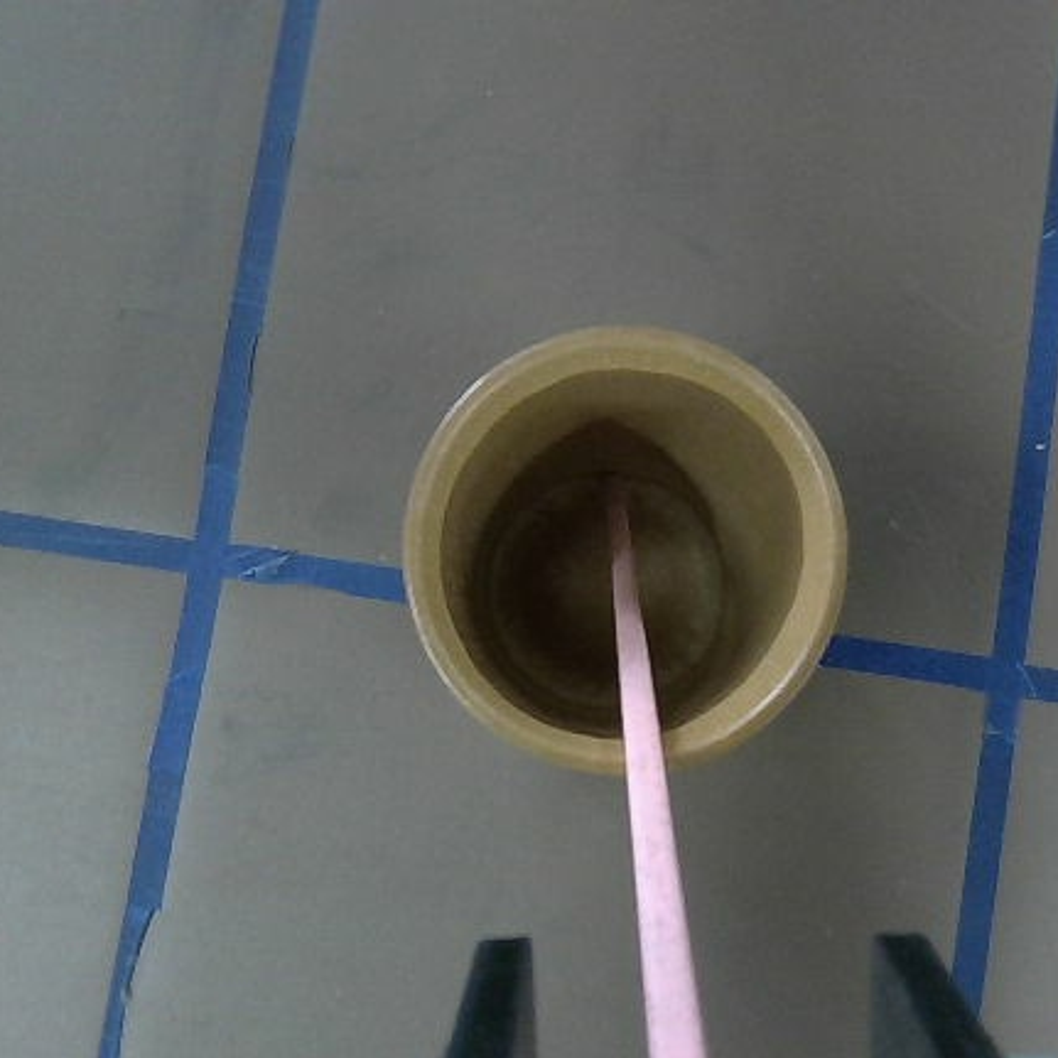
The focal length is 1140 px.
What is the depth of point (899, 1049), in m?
0.143
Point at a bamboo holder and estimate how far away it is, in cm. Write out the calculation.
Location: (823, 578)
Edge pixels: (403, 551), (845, 551)
Apparent size = 845 - 403 = 442 px
Physical size ≈ 8.2 cm
Distance from the camera = focal length · physical size / apparent size = 1140 · 8.2 / 442 = 21.1 cm
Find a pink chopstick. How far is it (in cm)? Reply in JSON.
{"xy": [649, 813], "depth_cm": 18.4}
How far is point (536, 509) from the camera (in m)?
0.321
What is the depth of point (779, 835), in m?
0.331
